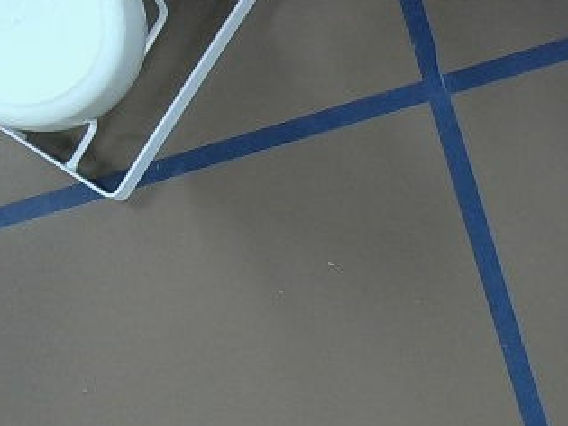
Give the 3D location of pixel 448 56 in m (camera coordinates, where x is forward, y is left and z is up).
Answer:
(0.381, -0.074, 0.070)

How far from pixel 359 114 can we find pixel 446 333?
10.6 centimetres

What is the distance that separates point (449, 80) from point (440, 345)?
0.12 metres

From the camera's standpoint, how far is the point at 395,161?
1.244 ft

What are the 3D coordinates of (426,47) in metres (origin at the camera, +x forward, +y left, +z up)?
(0.382, -0.064, 0.074)

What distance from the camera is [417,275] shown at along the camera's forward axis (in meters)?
0.37

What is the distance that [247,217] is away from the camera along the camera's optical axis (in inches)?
15.14

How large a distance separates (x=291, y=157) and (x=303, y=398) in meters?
0.11

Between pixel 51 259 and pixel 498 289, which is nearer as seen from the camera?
pixel 498 289

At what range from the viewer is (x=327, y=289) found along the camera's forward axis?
37.7cm

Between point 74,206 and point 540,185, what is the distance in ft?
0.69

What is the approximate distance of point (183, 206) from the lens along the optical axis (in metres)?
0.39

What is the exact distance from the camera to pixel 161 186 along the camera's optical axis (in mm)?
391

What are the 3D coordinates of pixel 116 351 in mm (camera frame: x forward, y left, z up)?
(386, 77, -63)

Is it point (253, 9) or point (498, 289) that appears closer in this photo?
point (498, 289)

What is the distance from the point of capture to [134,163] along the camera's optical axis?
1.289ft

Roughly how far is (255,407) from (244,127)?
0.13 meters

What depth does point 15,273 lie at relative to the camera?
0.40 m

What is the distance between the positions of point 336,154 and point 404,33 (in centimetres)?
6.3

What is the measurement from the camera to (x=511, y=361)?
0.36m
